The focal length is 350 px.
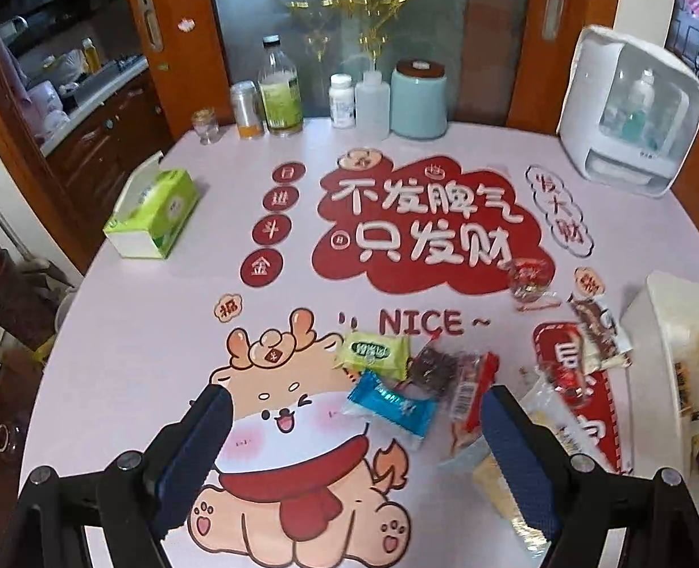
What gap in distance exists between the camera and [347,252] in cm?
44.2

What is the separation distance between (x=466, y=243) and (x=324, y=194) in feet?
0.722

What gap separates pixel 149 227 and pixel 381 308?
0.320m

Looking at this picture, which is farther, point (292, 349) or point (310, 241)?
point (310, 241)

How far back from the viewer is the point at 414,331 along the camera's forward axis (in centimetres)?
37.0

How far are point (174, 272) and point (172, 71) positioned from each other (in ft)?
1.659

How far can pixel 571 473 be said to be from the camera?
6.5 cm

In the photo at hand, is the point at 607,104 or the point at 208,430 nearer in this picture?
the point at 208,430

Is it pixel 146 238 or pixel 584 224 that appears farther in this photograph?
pixel 584 224

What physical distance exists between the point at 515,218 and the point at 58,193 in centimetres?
138.0

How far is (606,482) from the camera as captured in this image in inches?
2.29

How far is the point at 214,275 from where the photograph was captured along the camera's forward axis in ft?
1.410

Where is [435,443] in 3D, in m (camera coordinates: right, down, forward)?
(0.081, 0.148, 0.297)

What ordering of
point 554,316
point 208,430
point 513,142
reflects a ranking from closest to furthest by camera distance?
point 208,430 < point 554,316 < point 513,142

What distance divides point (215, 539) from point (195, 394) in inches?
6.08

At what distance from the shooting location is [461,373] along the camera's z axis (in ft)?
1.083

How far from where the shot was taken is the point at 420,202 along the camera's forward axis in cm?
49.7

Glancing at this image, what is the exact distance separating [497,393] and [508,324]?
0.975 feet

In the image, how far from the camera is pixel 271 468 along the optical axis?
0.944 feet

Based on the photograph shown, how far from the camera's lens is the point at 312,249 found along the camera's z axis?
448 mm

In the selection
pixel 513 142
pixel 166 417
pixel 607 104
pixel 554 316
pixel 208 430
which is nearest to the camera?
pixel 208 430

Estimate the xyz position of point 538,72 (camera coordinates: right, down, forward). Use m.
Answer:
(0.385, -0.439, 0.545)

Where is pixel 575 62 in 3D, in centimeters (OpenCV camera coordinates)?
(43.1, -43.0, 46.5)
